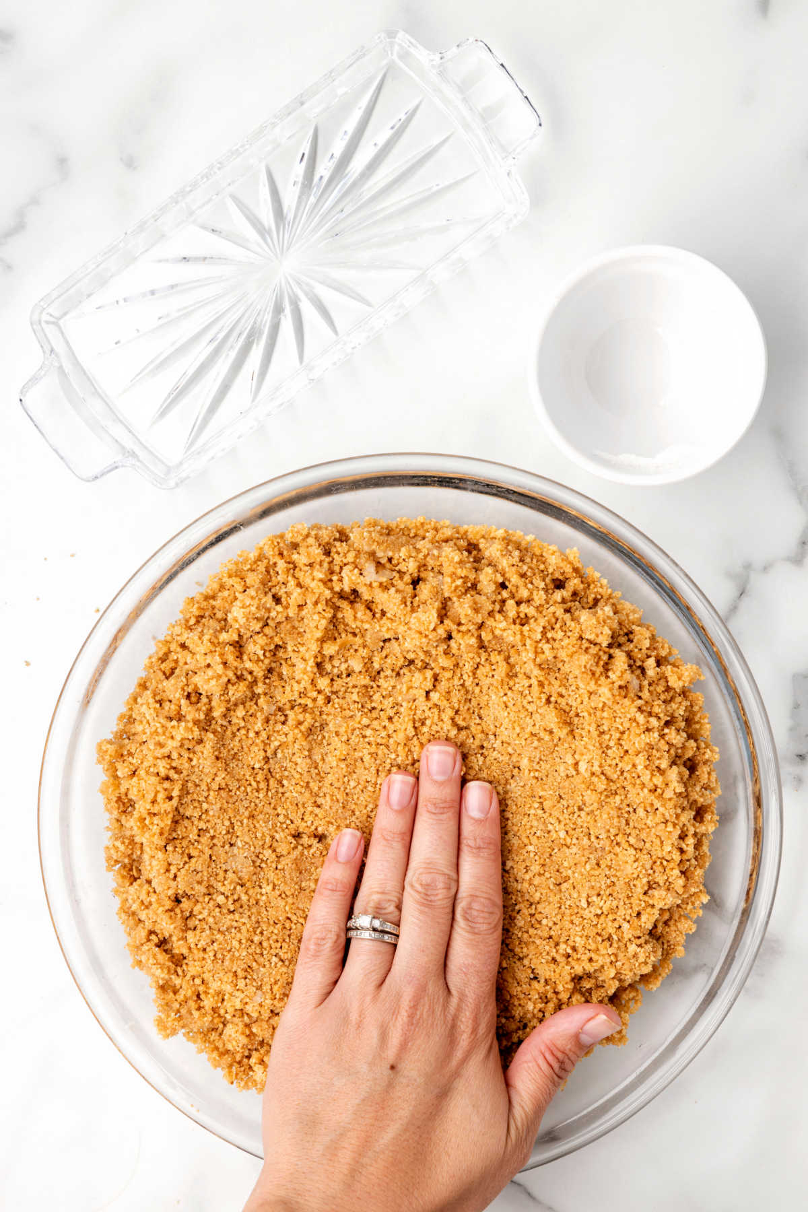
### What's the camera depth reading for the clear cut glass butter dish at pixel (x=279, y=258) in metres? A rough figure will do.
0.40m

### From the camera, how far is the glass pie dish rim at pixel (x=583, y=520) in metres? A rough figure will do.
0.36m

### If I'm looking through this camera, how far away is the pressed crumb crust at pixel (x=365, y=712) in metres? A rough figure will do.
0.35m

